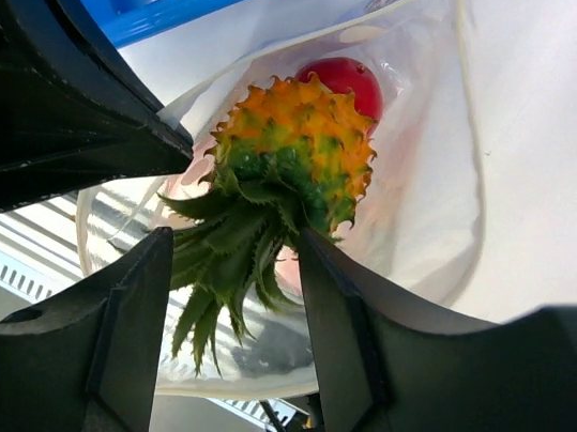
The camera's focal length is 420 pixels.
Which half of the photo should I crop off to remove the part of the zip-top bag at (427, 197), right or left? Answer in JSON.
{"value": "right"}
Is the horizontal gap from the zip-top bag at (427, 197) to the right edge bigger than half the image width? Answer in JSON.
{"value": "no"}
